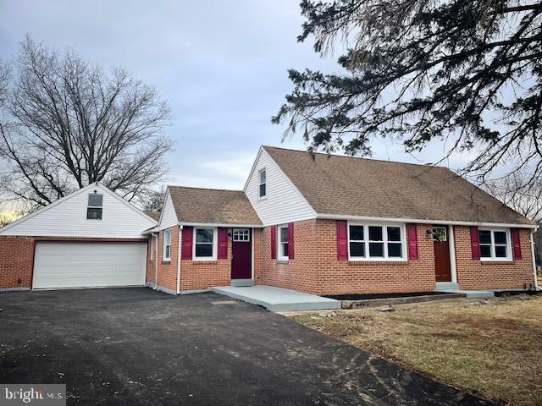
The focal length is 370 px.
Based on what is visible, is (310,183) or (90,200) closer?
(310,183)

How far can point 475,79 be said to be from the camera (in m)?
5.84

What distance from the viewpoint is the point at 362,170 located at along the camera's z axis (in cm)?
1727

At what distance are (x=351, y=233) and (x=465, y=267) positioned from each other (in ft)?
17.5

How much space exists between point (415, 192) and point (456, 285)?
411cm

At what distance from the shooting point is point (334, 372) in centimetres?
518

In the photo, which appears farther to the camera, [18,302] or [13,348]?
[18,302]

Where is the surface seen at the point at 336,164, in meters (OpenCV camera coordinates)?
(3.02, -1.77, 17.19)

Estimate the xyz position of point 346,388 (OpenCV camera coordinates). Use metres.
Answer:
(0.93, 2.28, 4.58)

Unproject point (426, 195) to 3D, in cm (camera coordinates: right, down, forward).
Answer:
(670, -31, 1609)

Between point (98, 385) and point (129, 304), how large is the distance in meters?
7.95

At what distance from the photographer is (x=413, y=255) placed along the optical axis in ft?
45.0

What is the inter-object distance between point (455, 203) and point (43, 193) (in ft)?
88.0

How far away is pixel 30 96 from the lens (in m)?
26.1

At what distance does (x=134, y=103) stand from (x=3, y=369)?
28.7m

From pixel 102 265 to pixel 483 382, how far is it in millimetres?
18418

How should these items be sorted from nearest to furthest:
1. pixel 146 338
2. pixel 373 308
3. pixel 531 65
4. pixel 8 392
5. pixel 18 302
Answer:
1. pixel 8 392
2. pixel 531 65
3. pixel 146 338
4. pixel 373 308
5. pixel 18 302

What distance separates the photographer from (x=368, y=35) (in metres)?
4.86

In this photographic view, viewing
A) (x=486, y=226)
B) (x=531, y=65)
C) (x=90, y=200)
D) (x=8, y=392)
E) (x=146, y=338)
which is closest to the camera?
(x=8, y=392)

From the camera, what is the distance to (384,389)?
4.56 metres

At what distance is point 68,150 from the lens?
1096 inches

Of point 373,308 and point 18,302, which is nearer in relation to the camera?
point 373,308

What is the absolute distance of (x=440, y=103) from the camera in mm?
6301
